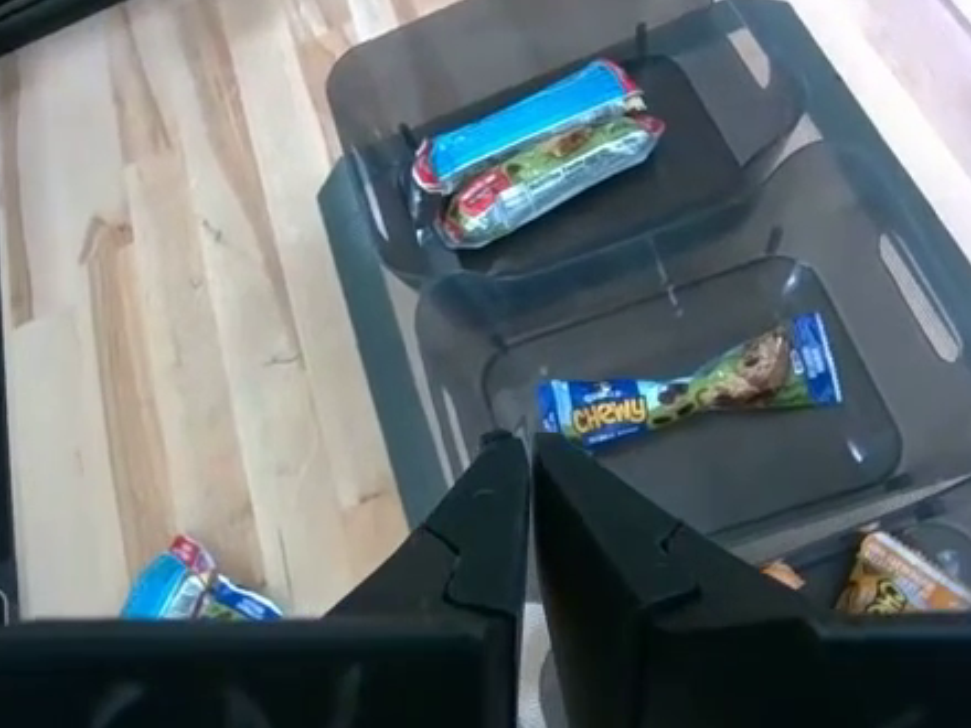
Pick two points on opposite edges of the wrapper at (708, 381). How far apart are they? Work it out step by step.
Actual size ≈ 13.2 cm
Opposite edges: (542, 415), (832, 357)
Apparent size = √((832 - 542)² + (415 - 357)²) = 296 px
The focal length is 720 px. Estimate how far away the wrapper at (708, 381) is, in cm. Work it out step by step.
Depth = focal length × actual size / apparent size = 720 × 13.2 / 296 = 32.1 cm
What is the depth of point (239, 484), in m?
0.379
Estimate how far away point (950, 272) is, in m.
0.338
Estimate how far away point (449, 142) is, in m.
0.389
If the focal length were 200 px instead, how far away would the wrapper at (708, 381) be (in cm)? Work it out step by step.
Depth = focal length × actual size / apparent size = 200 × 13.2 / 296 = 8.9 cm
